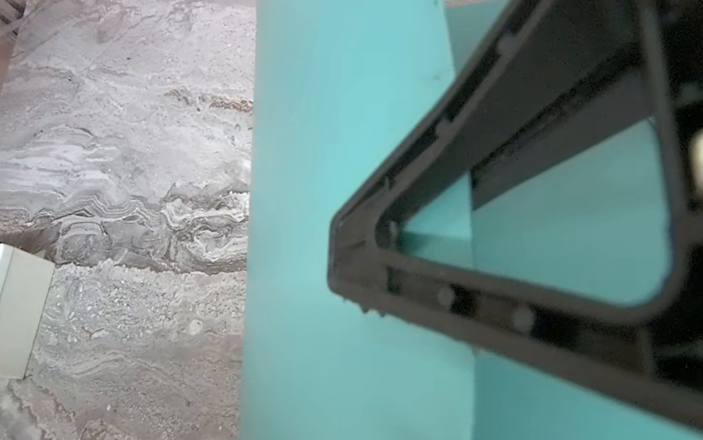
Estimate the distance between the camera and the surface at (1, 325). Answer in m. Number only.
0.372
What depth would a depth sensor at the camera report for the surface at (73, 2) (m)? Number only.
0.557
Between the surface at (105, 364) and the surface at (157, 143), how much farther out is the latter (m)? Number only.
0.068
